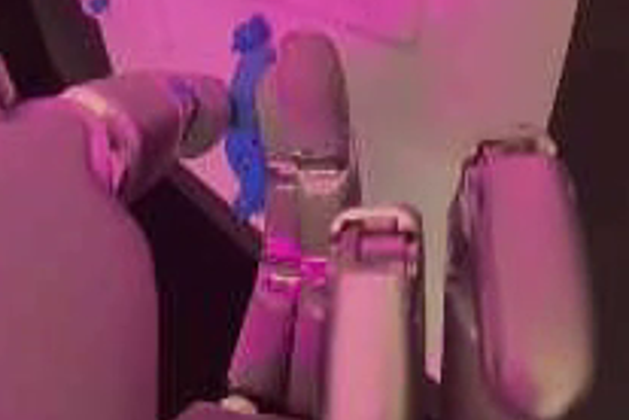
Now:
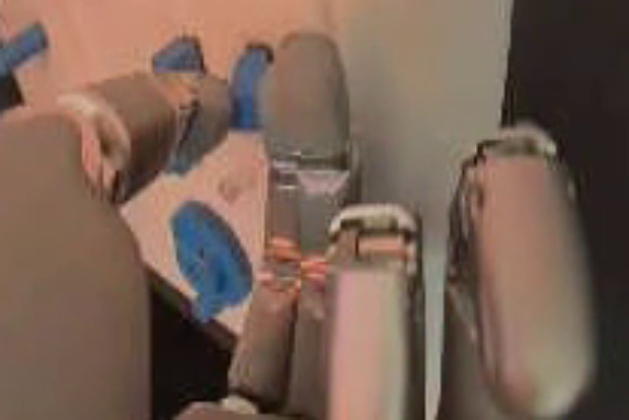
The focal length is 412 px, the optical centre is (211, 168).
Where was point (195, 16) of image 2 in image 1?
out of view
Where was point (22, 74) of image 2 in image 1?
out of view
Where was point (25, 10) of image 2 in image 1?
out of view
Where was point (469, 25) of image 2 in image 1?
out of view
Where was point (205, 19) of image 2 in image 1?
out of view
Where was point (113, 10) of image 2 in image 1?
out of view
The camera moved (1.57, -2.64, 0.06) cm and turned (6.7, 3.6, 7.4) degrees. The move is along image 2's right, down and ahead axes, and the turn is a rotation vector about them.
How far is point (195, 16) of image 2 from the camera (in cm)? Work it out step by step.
Match in image 1: out of view, so can't triangulate
Estimated depth ≈ 16.1 cm
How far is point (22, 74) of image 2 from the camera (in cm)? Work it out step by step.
Match in image 1: out of view, so can't triangulate
Estimated depth ≈ 35.1 cm
